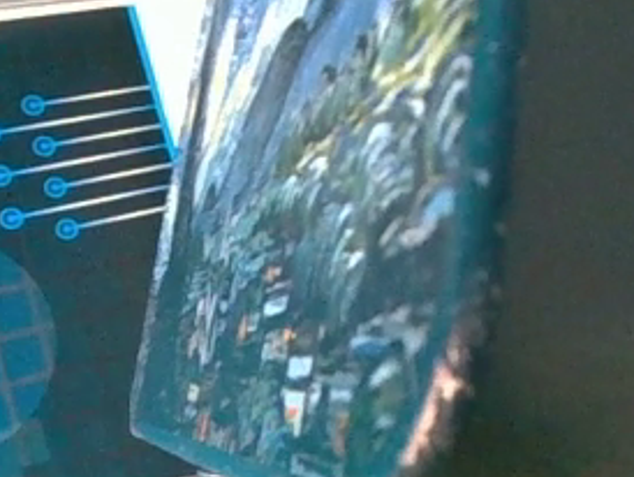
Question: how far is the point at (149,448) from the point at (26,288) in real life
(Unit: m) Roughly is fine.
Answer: Straight line: 0.16 m.

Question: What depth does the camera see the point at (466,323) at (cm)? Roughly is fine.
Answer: I'd estimate 5 cm.

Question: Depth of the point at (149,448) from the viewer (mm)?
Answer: Estimated at 753 mm.

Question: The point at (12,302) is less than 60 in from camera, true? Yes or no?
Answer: yes

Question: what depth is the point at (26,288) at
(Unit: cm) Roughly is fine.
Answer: I'd say 76 cm.

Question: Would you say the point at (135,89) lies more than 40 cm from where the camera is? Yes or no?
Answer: yes

